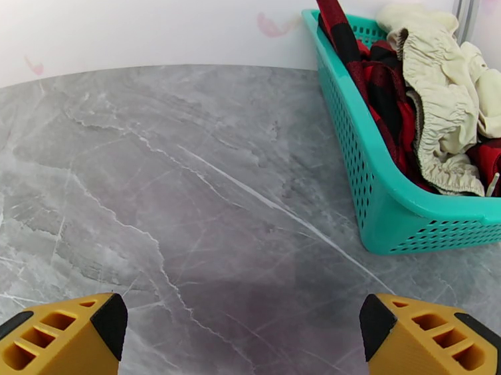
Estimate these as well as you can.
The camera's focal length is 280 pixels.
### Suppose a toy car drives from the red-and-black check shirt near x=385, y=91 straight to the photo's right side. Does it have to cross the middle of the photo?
No

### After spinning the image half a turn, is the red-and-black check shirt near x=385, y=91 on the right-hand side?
No

